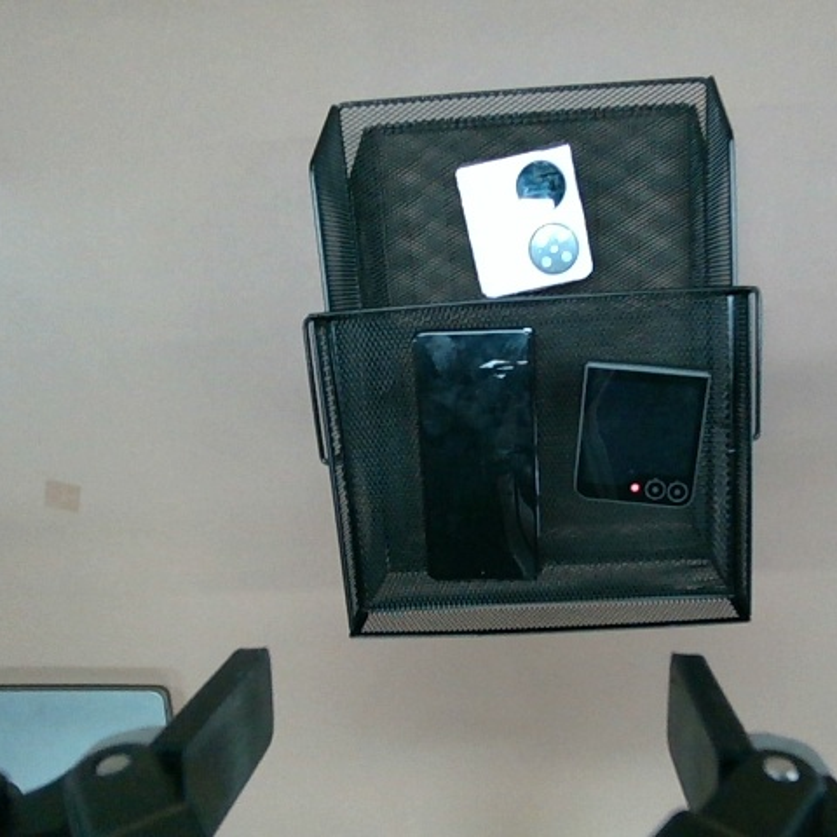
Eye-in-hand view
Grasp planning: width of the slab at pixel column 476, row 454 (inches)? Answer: 2.7 in
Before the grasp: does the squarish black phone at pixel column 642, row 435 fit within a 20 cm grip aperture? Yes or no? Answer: yes
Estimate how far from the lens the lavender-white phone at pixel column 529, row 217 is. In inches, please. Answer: 17.0 in
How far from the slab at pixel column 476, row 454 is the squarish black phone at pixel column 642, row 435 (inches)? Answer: 3.9 in
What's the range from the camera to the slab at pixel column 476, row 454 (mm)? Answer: 407 mm
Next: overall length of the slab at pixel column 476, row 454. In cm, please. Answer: 15.3 cm
